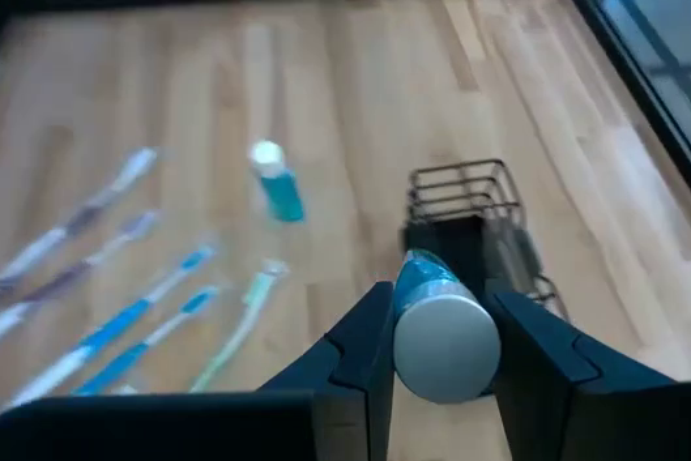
### I want to know how far the caddy at <480, 235> is from the camera.
A: 82.7 centimetres
B: 38.2 centimetres
C: 56.2 centimetres
B

### Looking at the little bottle at <276, 182>, how wide is it?
A: 1.6 centimetres
B: 2.8 centimetres
C: 8.0 centimetres
D: 4.7 centimetres
B

### Which is closest to the camera between the tube at <436, 327> and the little bottle at <276, 182>?
A: the little bottle
B: the tube
B

